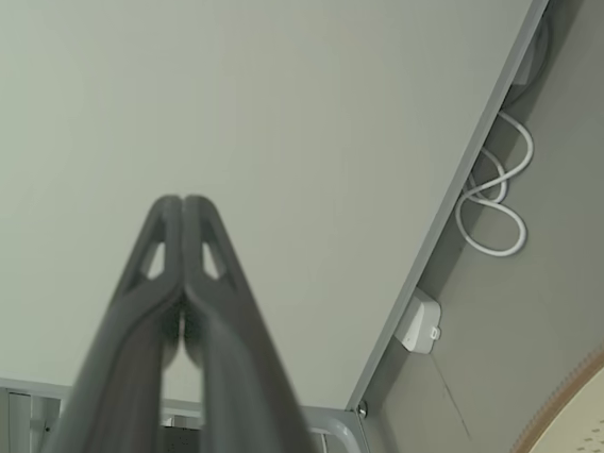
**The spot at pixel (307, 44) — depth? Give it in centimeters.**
66.8 cm

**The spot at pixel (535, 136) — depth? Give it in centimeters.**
79.8 cm

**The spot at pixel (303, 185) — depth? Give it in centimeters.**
78.1 cm

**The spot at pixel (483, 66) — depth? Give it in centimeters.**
73.7 cm

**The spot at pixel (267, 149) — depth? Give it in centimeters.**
73.6 cm

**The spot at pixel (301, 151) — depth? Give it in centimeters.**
74.9 cm

